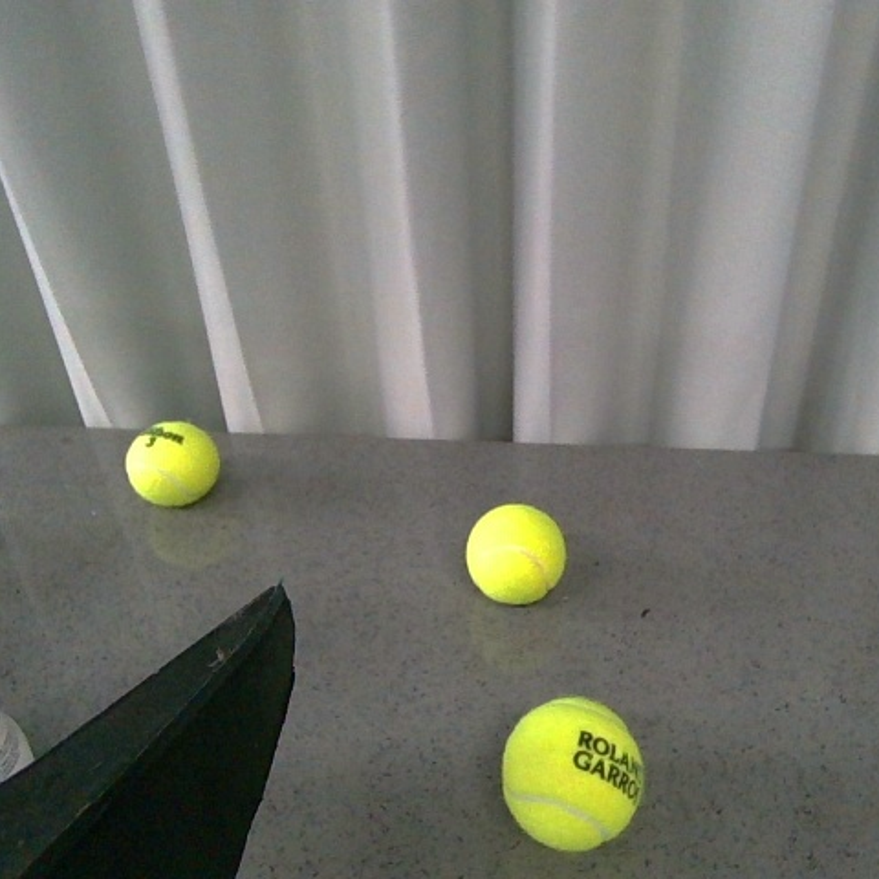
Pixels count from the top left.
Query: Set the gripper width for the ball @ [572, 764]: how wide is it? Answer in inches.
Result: Approx. 2.6 in.
